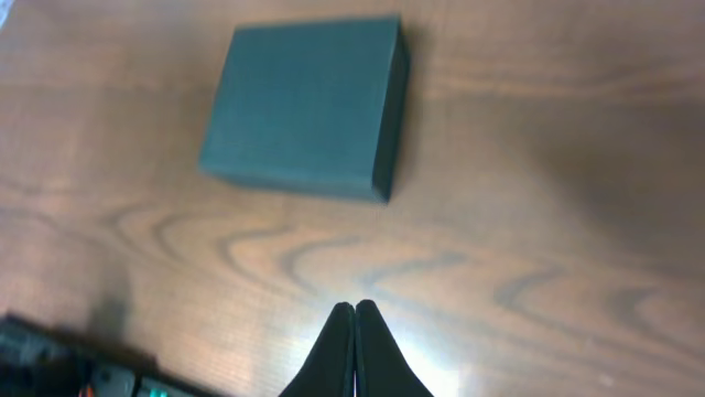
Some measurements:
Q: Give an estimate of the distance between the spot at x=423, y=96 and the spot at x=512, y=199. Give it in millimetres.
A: Around 154 millimetres.
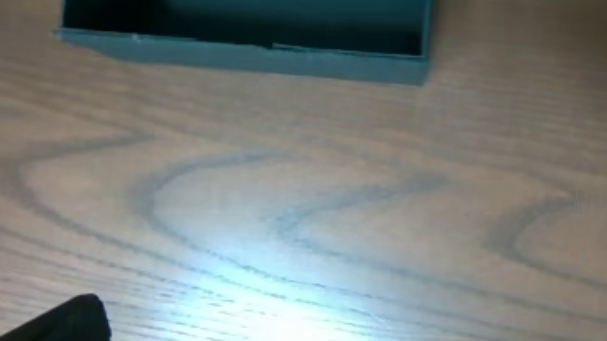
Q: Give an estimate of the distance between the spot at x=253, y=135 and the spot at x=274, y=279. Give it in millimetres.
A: Around 95 millimetres.
